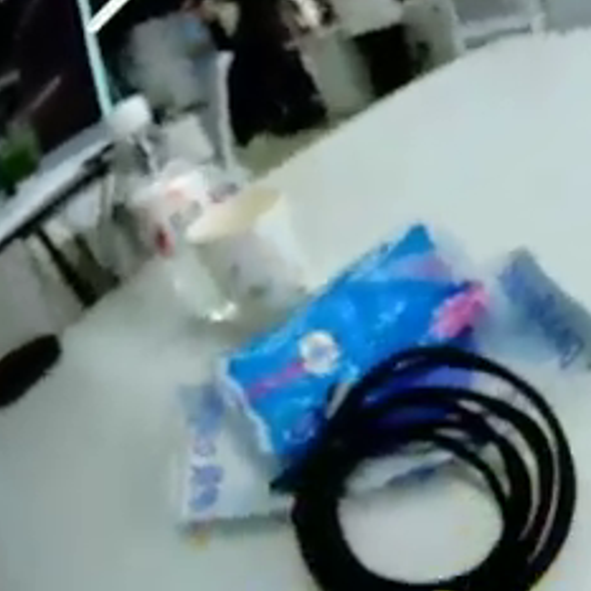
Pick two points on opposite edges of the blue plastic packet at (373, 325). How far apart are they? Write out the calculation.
Physical size: about 12.9 cm
Edges: (246, 415), (456, 268)
Size in the image = sqrt((456 - 246)^2 + (415 - 268)^2) = 256 px
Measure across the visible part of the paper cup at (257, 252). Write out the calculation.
Physical size: about 5.8 cm
Edges: (211, 276), (295, 234)
Size in the image = sqrt((295 - 211)^2 + (276 - 234)^2) = 94 px
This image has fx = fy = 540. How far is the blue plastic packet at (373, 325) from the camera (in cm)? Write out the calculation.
Distance = focal length * physical size / size in the image = 540 * 12.9 / 256 = 27.2 cm
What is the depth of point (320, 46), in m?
3.593
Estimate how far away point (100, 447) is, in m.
0.334
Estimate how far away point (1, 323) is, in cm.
148.8
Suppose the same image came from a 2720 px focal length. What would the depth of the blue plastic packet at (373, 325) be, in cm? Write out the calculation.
Distance = focal length * physical size / size in the image = 2720 * 12.9 / 256 = 137.1 cm
